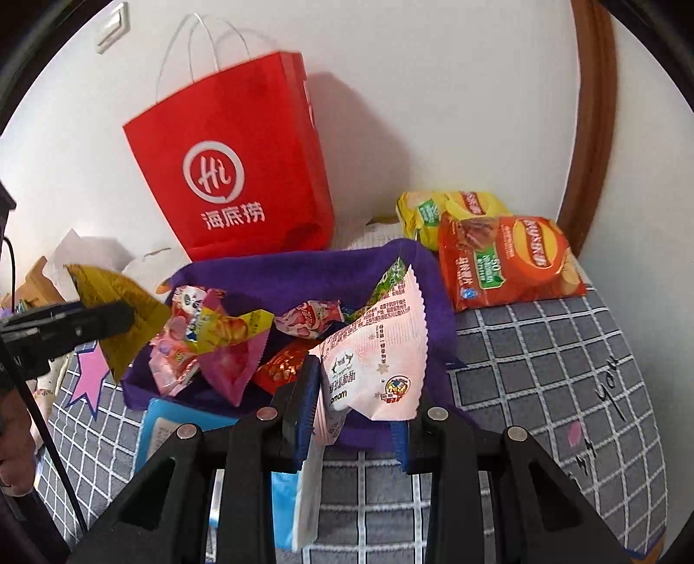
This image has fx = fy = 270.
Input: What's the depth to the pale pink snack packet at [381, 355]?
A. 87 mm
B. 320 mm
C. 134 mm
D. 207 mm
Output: A
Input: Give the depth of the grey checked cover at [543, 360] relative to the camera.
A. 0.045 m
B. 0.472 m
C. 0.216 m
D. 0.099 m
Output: C
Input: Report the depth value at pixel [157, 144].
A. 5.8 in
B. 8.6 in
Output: B
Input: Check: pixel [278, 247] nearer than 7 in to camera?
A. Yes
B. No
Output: B
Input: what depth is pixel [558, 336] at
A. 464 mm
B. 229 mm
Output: B
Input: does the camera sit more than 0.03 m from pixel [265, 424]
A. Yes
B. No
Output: A
